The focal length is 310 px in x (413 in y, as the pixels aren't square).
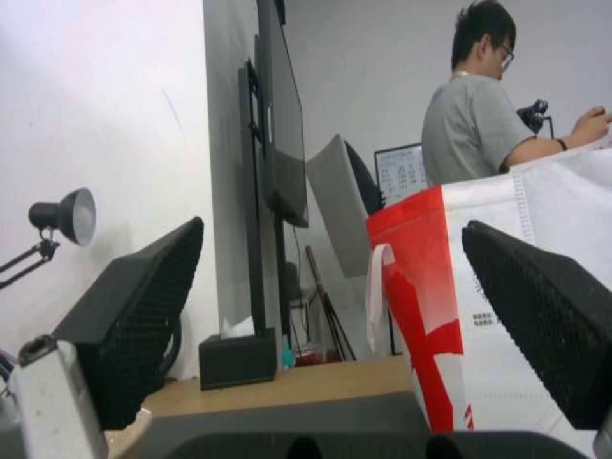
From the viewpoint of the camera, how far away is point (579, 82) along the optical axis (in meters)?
2.911

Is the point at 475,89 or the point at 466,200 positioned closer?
the point at 466,200

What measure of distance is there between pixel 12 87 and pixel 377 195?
1800mm

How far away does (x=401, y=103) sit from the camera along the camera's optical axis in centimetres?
314.8

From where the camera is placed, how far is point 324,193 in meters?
2.065

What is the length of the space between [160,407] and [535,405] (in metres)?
0.758

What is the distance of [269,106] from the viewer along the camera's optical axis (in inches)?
37.70

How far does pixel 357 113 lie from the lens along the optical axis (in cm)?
318.2

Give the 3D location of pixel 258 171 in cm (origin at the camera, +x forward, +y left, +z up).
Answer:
(127.6, 21.2, 18.3)

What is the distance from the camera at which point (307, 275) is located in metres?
3.048

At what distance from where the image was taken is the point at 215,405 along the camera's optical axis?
0.737 meters

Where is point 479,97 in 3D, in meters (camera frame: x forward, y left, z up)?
(1.144, -0.630, 0.370)

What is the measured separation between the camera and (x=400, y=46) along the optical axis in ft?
10.515

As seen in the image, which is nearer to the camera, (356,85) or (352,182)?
(352,182)

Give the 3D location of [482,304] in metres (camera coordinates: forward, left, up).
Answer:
(0.374, -0.210, -0.068)

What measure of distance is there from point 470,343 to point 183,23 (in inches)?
43.10

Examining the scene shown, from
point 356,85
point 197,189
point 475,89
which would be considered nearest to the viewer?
point 197,189

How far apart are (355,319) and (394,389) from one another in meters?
2.457

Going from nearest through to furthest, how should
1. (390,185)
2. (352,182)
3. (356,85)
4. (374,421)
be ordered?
(374,421) < (352,182) < (390,185) < (356,85)

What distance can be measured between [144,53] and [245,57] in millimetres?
565

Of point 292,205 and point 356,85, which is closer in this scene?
point 292,205

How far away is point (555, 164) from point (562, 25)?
3.670m

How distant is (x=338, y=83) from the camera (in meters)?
3.239
